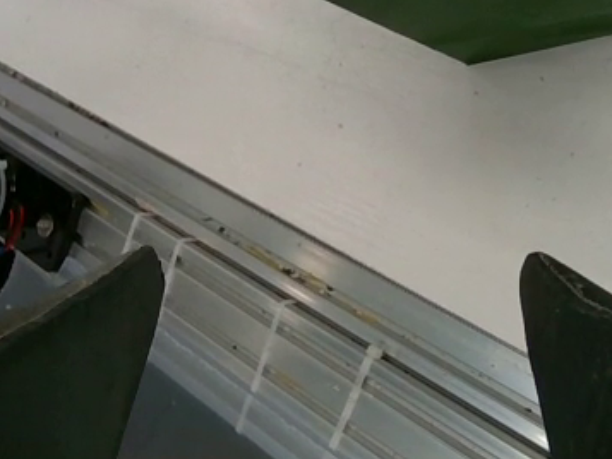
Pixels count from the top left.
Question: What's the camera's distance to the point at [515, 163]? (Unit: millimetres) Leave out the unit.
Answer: 346

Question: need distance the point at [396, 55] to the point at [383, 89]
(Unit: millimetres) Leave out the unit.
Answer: 22

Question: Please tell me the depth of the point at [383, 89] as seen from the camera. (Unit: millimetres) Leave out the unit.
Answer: 395

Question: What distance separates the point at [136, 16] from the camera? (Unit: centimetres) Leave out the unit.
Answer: 52.6

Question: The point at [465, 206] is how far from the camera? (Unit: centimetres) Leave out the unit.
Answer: 36.2

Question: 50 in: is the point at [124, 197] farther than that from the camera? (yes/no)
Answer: no

